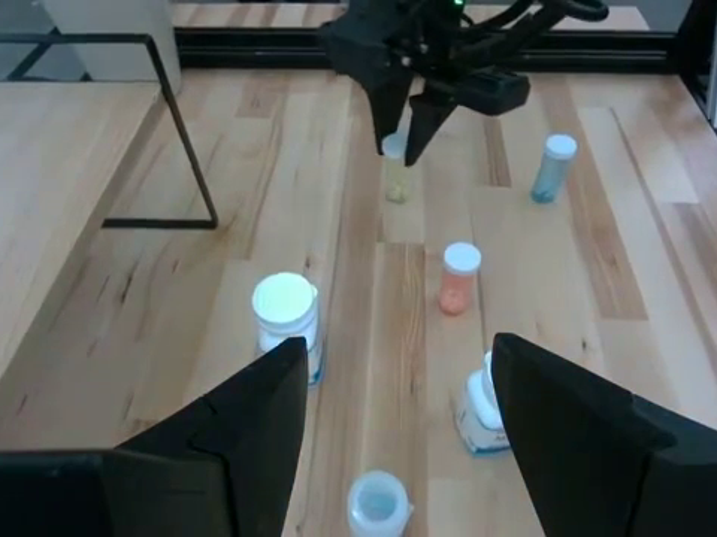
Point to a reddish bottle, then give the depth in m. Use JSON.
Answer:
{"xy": [460, 279], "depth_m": 0.353}

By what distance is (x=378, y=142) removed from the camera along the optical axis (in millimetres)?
439

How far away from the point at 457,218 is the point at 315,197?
139mm

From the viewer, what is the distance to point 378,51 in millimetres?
316

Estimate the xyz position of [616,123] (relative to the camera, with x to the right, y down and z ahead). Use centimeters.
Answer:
(29.0, -16.4, 54.5)

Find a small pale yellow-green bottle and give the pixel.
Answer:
[396,169]

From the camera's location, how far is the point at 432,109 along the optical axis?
37.3 cm

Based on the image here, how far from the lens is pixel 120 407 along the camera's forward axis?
34.4cm

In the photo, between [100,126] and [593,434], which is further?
[100,126]

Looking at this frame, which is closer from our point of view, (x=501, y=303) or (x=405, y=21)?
(x=405, y=21)

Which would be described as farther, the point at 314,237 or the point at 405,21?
the point at 314,237

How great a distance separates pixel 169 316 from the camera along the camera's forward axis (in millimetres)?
393

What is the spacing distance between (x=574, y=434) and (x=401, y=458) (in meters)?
0.266

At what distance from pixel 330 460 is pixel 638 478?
284 millimetres

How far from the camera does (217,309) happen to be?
39.7 centimetres

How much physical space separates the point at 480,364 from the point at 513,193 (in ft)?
0.642

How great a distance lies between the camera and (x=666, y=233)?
440 millimetres

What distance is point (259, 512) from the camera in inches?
2.81

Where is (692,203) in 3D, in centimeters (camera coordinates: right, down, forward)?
(32.0, -6.2, 46.4)
